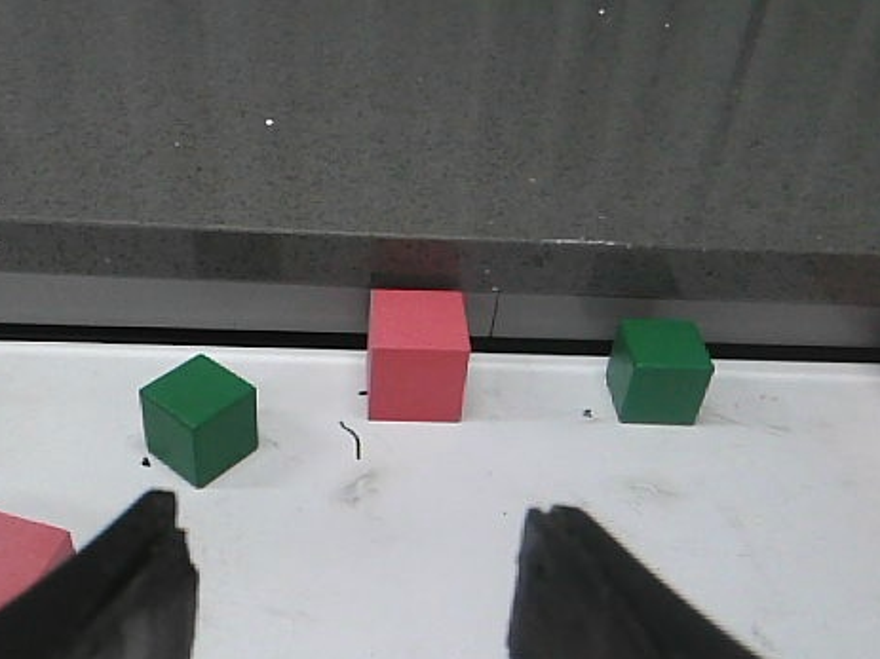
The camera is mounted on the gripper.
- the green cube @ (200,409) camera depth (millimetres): 519
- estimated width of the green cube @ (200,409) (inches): 2.7
